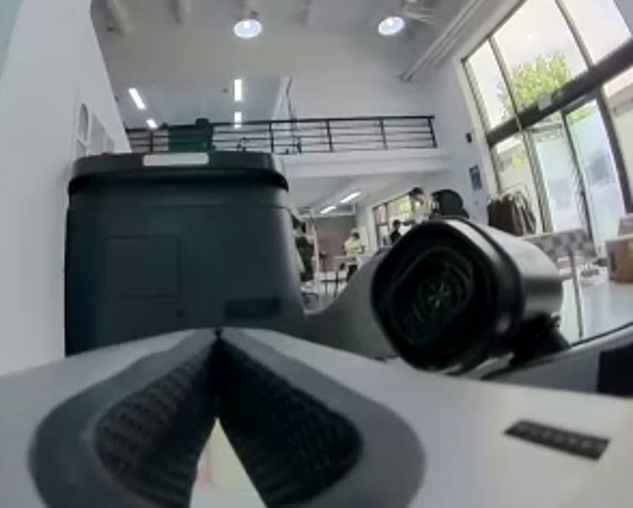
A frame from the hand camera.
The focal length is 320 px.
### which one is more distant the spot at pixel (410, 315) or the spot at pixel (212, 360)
spot at pixel (410, 315)

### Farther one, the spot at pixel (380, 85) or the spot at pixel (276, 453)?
spot at pixel (380, 85)

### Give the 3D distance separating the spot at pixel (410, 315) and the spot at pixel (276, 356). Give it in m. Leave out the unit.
0.091

